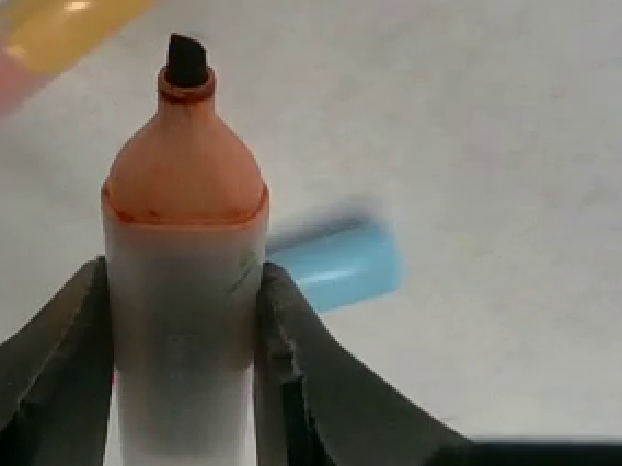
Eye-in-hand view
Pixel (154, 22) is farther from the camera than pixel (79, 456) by 136mm.
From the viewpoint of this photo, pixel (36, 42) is 221mm away.
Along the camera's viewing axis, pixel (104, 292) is 132mm out.
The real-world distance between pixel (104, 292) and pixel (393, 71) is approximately 150mm.
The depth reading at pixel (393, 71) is 258mm.
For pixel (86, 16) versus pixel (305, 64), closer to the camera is pixel (86, 16).
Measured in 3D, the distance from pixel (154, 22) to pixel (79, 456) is 162mm.
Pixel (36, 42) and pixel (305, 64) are 78mm apart.
